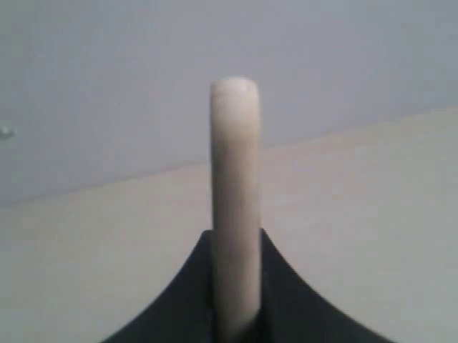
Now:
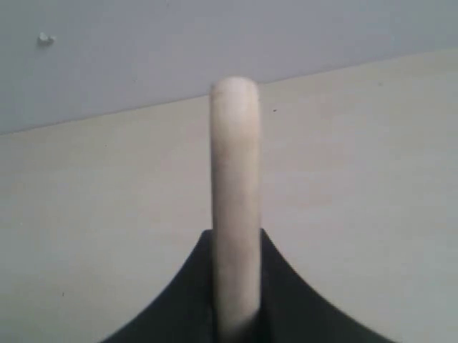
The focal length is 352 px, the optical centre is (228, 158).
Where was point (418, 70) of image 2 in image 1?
[324, 149]
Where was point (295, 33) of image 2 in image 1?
hidden
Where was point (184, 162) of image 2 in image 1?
[133, 235]
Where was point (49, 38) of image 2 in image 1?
[10, 131]
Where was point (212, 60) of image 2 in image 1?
[160, 144]
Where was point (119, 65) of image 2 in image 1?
[77, 151]
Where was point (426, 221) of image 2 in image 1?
[326, 270]
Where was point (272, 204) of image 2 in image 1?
hidden
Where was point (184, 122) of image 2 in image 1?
[135, 199]
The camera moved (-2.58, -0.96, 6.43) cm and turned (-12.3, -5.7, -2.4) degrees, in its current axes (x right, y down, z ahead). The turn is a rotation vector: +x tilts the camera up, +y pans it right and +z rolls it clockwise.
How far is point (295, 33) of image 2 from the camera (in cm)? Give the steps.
Match in image 1: hidden, so can't triangulate
Depth by eye: about 40.5 cm
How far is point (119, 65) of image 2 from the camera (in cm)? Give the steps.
Match in image 1: (77, 151)
Lens distortion: small
With the camera's turn undone = (77, 151) rotated by (12.3, 5.7, 2.4) degrees = (115, 70)
Disparity in y = 70 - 65 = 5 px, too small to triangulate
Depth by eye: about 47.1 cm
